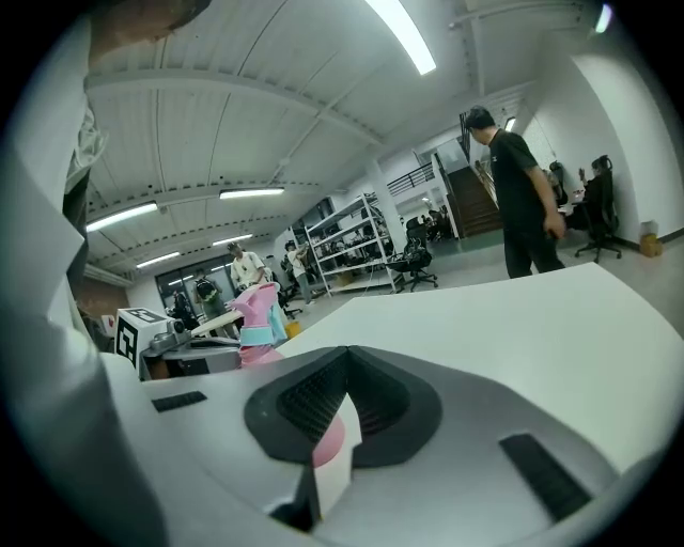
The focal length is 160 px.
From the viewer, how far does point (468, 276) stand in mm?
2136

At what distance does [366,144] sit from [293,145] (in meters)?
1.416

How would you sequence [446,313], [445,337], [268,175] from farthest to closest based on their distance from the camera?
[268,175] > [446,313] > [445,337]

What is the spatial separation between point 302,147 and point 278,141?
45.9 cm

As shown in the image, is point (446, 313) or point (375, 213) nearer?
point (446, 313)

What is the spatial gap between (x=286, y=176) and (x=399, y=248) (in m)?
2.585

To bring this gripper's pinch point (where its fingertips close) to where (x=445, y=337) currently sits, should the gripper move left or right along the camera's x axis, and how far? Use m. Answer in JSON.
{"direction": "right", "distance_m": 0.196}

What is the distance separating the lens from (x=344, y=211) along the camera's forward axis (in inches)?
127.57

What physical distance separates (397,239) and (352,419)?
123.39 inches

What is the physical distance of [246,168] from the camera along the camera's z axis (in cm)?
206.3

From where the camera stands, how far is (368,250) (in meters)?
3.383

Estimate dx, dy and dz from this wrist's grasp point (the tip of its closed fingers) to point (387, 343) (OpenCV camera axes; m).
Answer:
(0.095, 0.107, 0.214)

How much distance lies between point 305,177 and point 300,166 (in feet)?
1.425

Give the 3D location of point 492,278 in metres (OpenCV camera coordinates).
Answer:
(1.987, 0.137, 1.756)

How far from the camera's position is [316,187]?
11.818ft

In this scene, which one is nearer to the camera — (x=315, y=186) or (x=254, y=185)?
(x=254, y=185)

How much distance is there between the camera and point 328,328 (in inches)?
19.14

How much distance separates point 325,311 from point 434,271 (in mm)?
2224

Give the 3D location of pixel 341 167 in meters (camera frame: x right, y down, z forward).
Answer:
(-0.093, -2.175, 3.151)

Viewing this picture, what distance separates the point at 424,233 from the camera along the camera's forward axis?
97.78 inches

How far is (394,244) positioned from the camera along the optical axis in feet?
10.099

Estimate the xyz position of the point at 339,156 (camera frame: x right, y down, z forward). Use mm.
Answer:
(-125, -2156, 2759)

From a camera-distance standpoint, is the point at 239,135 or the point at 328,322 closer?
the point at 328,322

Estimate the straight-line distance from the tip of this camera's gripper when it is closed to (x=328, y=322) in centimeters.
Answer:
45.5

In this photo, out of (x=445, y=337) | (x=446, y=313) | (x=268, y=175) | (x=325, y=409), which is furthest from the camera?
(x=268, y=175)

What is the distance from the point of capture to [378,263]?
116.87 inches

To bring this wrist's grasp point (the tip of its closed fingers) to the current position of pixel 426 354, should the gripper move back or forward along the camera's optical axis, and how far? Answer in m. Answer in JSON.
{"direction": "forward", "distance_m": 0.139}
